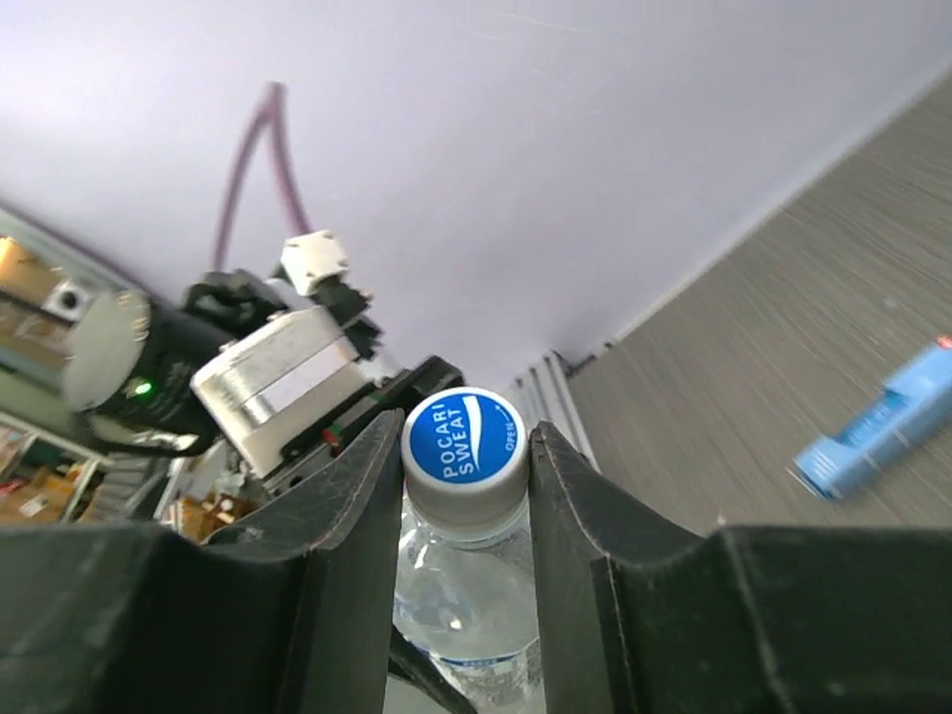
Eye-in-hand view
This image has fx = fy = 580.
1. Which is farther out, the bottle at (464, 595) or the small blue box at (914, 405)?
the small blue box
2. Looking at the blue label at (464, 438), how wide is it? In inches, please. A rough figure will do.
approximately 1 inch
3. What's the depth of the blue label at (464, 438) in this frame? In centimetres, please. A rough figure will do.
approximately 13 centimetres
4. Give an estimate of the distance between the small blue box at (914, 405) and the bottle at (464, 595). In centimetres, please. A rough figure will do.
approximately 48 centimetres
